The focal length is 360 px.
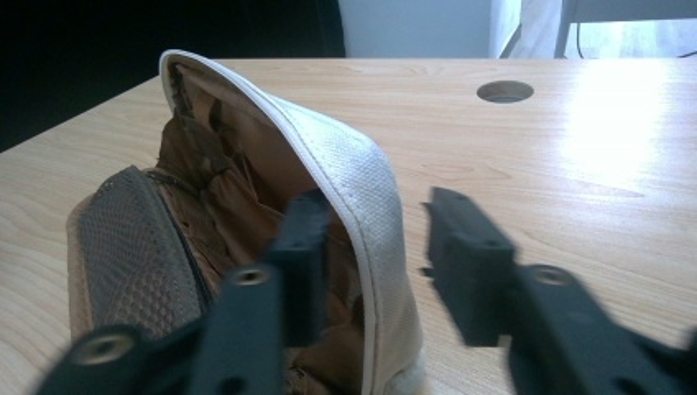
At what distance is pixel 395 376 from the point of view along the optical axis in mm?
108

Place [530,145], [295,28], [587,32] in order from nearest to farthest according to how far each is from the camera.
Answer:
[530,145] < [295,28] < [587,32]

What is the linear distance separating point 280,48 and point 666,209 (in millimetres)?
1439

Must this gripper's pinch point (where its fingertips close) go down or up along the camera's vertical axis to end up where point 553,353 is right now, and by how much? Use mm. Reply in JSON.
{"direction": "down", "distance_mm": 17}

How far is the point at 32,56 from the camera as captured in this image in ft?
2.700

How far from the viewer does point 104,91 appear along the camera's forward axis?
96.5 centimetres

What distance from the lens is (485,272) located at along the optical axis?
0.071 meters

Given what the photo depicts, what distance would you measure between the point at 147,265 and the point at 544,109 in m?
0.308

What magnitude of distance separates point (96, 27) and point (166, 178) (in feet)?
3.242

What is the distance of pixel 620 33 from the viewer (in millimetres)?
1785

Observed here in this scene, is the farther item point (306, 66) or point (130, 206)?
point (306, 66)

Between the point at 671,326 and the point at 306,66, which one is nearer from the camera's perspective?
the point at 671,326

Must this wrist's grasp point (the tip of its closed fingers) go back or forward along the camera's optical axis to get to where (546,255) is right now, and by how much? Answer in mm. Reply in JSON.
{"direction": "forward", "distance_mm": 74}

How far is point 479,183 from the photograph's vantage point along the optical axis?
240 mm

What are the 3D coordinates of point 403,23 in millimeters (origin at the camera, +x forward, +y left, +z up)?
(1654, -259, 804)

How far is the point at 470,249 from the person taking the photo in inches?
2.82

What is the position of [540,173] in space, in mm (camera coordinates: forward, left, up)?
(237, -128, 16)

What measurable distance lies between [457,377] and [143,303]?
5.02 inches

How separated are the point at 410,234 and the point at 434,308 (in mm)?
53

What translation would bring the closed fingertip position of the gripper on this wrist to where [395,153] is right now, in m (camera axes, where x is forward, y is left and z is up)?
(0.174, -0.029, 0.041)

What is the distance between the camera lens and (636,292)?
162mm

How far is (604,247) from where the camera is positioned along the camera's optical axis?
18.4cm

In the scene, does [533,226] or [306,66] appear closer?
[533,226]

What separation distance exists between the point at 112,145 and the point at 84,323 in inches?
12.53

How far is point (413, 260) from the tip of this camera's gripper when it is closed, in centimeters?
9.6

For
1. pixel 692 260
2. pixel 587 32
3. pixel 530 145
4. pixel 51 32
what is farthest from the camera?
pixel 587 32

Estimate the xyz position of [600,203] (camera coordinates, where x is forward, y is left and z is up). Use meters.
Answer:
(0.207, -0.148, -0.004)
